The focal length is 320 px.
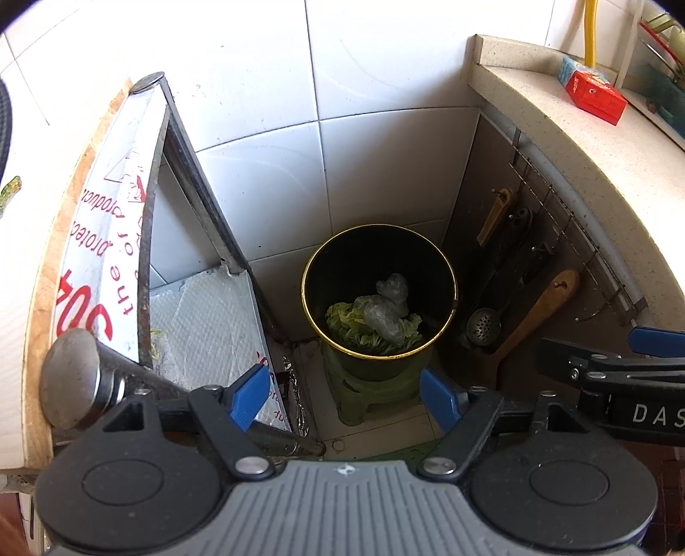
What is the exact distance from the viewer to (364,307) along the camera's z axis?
0.523 meters

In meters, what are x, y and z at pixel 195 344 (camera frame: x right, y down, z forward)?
(-0.228, 0.082, 0.443)

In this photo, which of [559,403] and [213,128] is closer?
[559,403]

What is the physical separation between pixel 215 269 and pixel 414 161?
0.363m

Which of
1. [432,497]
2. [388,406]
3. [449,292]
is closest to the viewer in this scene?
[432,497]

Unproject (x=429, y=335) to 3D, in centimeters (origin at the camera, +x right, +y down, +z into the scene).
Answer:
(14.5, 7.8, 53.9)

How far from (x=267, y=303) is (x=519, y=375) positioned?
50.2 centimetres

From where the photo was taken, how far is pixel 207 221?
39.9 cm

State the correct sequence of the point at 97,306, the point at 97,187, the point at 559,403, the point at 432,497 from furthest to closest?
the point at 97,187
the point at 97,306
the point at 559,403
the point at 432,497

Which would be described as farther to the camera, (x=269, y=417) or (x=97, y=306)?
(x=269, y=417)

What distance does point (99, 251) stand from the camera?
11.3 centimetres

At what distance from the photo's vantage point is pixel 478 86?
31.9 centimetres

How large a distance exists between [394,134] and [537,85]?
20.6cm

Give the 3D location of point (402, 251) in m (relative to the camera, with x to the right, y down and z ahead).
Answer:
(0.094, -0.066, 0.530)

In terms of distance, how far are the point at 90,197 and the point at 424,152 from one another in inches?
16.43

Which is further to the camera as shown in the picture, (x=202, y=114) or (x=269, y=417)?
(x=269, y=417)

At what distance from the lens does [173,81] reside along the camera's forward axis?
24.9 cm

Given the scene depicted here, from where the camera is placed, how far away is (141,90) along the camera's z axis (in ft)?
0.698

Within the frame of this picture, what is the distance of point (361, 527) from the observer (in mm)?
44

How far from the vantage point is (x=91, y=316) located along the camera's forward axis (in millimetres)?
96

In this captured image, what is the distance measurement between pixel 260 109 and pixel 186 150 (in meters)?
0.096

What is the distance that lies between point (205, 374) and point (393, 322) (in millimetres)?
298

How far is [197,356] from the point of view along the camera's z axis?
0.433 m
